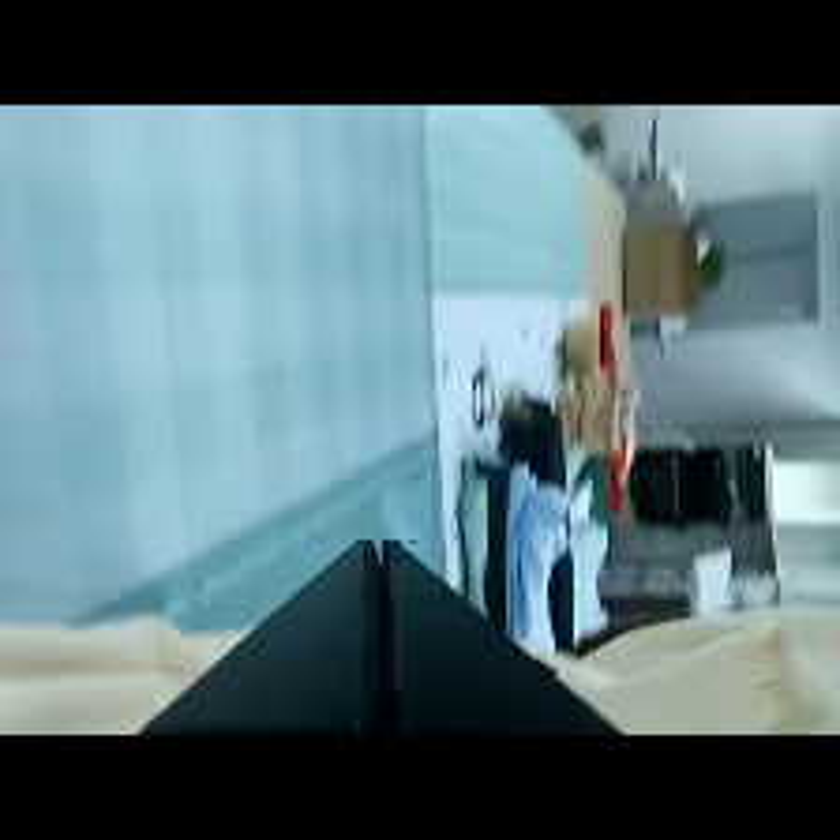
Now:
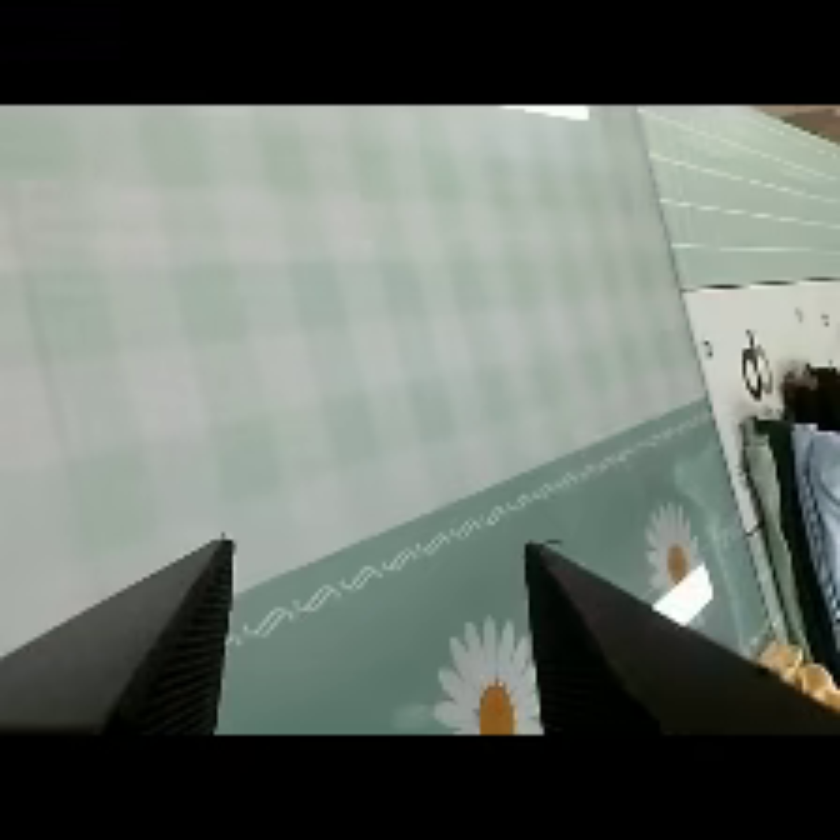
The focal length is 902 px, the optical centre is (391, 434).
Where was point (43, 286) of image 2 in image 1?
out of view
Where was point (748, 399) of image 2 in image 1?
[471, 431]
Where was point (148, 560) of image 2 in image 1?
out of view
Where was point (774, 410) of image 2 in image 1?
[492, 446]
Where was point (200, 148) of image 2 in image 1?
out of view
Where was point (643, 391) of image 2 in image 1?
[374, 422]
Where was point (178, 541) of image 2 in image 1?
out of view
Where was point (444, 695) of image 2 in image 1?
out of view
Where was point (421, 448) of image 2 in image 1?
[69, 502]
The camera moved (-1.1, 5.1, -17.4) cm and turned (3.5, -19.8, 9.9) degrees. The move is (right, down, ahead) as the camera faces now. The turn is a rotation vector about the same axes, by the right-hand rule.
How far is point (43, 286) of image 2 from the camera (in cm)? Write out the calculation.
Same point in image 1: out of view, so can't triangulate
Estimated depth ≈ 37.2 cm
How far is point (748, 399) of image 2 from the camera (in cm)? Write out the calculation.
Same point in image 1: (471, 431)
Lens distortion: small
Without the rotation = (471, 431) rotated by (-3.5, 19.8, -9.9) degrees = (811, 445)
Disparity in x = 811 - 748 = 63 px
Pixels from centre = 811 - 391 = 420 px
Depth = (focal length * move right - pixels from centre * move ahead) / disparity = (902 * (-1.1) - 420 * (-17.4)) / 63 = (-992.2 - (-7308)) / 63 = 6315.8 / 63 = 100.3 cm
